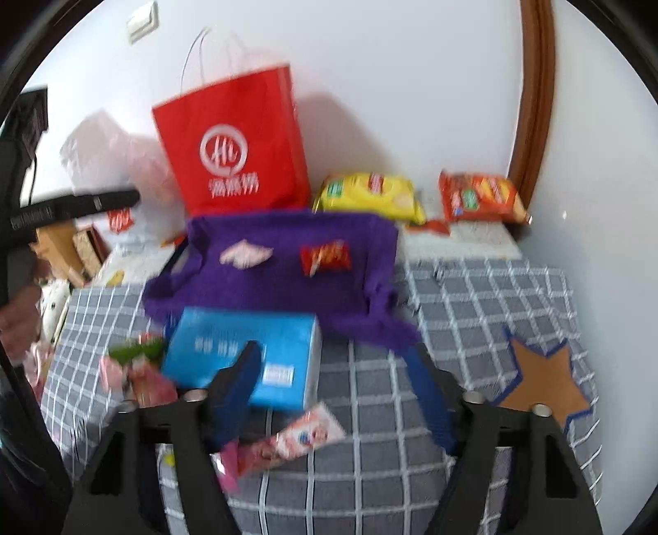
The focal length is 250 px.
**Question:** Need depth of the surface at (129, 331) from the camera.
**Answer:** 29.2 cm.

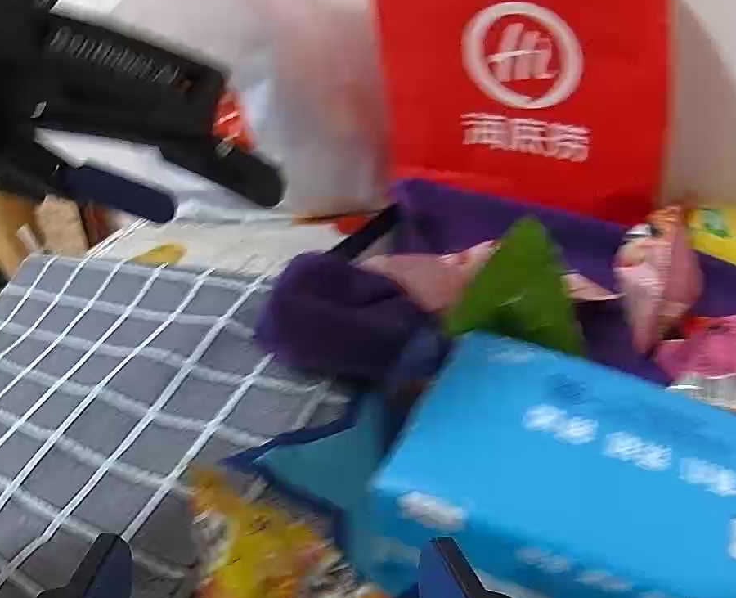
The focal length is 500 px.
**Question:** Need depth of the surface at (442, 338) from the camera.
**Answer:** 21.8 cm.

